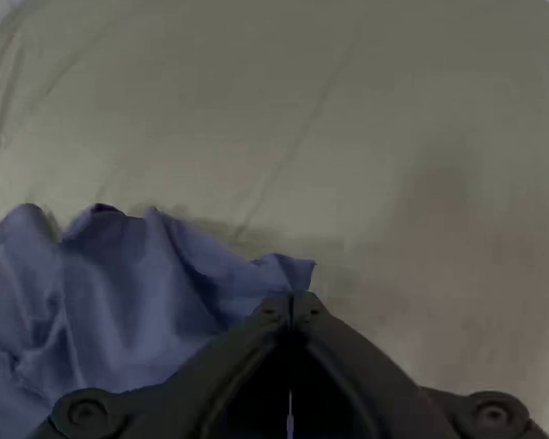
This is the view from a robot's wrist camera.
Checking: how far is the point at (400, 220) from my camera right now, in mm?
Around 173 mm

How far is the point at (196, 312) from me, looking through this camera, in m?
Around 0.155 m

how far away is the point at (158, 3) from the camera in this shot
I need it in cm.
Around 33.1 cm

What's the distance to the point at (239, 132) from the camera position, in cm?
Around 21.3 cm

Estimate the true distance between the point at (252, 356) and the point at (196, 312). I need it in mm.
Around 86 mm

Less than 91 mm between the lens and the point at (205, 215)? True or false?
False

